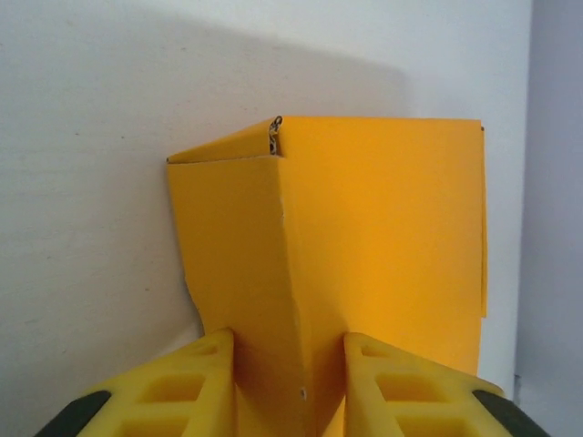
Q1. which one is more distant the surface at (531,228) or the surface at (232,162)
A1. surface at (531,228)

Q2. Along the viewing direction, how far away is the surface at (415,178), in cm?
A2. 10.9

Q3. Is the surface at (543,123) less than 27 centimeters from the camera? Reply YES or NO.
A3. NO

